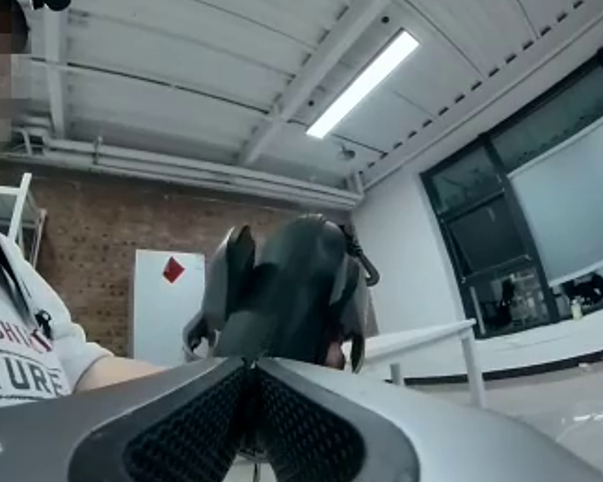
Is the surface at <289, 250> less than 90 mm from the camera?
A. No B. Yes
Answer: A.
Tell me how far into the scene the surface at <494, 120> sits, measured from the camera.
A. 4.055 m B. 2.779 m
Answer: B.
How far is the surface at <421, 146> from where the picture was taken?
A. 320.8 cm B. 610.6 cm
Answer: A.
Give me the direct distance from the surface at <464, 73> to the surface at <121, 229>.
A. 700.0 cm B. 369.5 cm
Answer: B.
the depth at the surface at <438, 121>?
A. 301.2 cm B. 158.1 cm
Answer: A.
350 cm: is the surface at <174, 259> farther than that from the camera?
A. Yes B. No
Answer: B.
